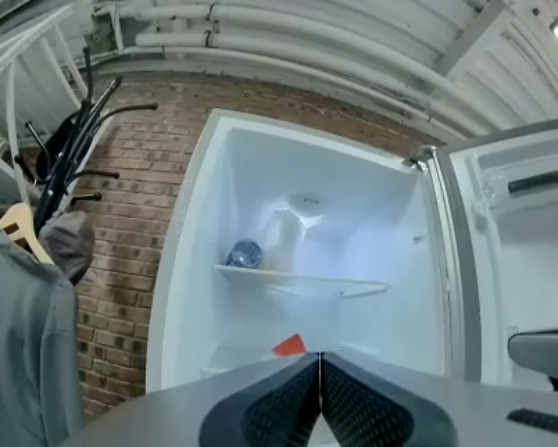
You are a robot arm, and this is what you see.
the point at (x=394, y=64) observed depth:
109.1 centimeters
the point at (x=340, y=236) observed depth:
72.8 centimeters
the point at (x=358, y=140) observed depth:
129.3 centimeters
the point at (x=376, y=221) observed depth:
55.8 centimeters
